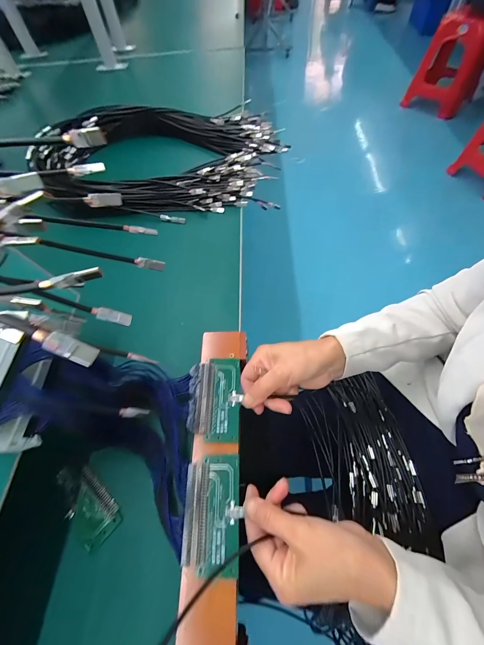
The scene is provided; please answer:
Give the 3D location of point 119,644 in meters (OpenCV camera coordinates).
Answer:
(-0.106, 0.280, 0.235)

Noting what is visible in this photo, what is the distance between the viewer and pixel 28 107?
0.905 m

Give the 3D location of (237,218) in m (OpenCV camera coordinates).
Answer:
(-0.009, -0.199, 0.517)

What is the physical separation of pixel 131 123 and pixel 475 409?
2.653 feet

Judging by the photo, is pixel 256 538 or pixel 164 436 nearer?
pixel 256 538

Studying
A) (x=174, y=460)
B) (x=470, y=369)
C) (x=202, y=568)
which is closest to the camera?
(x=470, y=369)

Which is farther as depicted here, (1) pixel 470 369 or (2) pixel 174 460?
(2) pixel 174 460

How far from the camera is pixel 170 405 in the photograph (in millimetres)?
313

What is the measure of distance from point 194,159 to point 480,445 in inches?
28.06

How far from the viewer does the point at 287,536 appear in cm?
22.8

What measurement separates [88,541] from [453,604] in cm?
31.3

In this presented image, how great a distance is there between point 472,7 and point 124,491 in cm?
258.9

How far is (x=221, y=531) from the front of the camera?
256mm

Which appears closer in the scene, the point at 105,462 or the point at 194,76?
the point at 105,462

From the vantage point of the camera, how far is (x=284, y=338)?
2766 mm

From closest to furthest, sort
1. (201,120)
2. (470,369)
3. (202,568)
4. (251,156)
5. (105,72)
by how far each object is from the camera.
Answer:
(470,369) → (202,568) → (251,156) → (201,120) → (105,72)

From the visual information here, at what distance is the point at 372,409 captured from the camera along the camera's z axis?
1.332ft

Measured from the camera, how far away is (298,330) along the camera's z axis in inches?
109.85

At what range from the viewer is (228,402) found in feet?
1.041

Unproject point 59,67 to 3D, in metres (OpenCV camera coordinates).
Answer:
(-0.659, -0.921, 0.976)

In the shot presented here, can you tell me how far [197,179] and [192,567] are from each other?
0.558m

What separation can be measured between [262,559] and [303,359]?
0.186 m

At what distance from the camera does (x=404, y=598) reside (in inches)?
7.86
